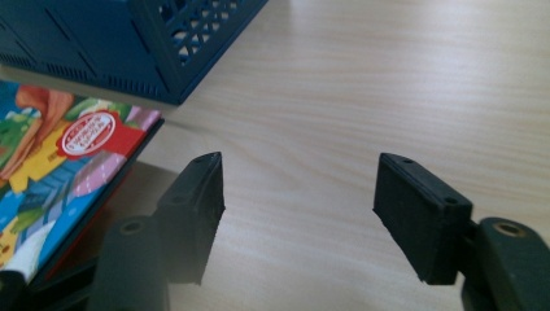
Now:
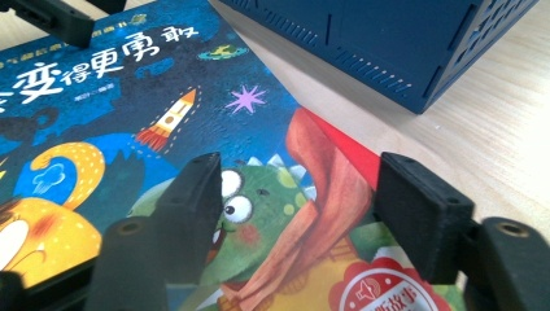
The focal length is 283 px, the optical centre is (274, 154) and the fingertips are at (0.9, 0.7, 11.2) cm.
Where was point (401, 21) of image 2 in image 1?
[114, 42]
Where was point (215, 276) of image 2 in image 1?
out of view
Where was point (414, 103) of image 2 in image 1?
[169, 98]
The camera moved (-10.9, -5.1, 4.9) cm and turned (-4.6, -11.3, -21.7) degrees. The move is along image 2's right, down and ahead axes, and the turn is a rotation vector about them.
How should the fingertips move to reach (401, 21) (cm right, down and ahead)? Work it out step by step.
In image 1: (114, 42)
Lens distortion: small
With the camera's turn undone = (114, 42) rotated by (4.6, 11.3, 21.7) degrees = (228, -16)
Shift in x = 228 - 401 = -173 px
Pixels from centre = 228 - 274 = -46 px
Depth = (focal length * move right - pixels from centre * move ahead) / shift = (283 * (-10.9) - (-46) * 4.9) / (-173) = (-3084.7 - (-225.4)) / (-173) = -2859.3 / (-173) = 16.5 cm
Right of the camera: about 7.5 cm
Down from the camera: about -7.9 cm
Offset = (right, down, depth) - fingertips = (7.5, -7.9, 16.5) - (0.9, 0.7, 11.2) = (6.6, -8.6, 5.3) cm
Between the fingers? no
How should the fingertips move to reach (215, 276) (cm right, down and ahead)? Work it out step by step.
In image 1: out of view, so can't triangulate
Depth: about 8.3 cm
Right of the camera = (x - centre x) * depth / focal length = (215 - 274) * 8.3 / 283 = -1.7 cm
Down from the camera = (y - centre y) * depth / focal length = (276 - 154) * 8.3 / 283 = 3.6 cm
Offset = (right, down, depth) - fingertips = (-1.7, 3.6, 8.3) - (0.9, 0.7, 11.2) = (-2.6, 2.9, -2.9) cm
Between the fingers? no
